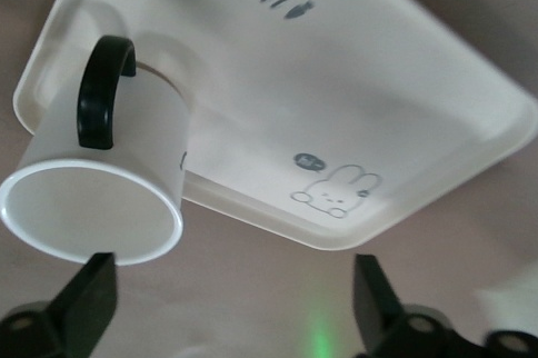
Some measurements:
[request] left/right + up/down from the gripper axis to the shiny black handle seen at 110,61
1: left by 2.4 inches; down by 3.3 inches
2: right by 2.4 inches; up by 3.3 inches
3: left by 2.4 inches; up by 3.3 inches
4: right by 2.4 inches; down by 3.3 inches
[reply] 3
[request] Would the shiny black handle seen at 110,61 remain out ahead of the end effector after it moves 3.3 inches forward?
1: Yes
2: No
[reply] 2
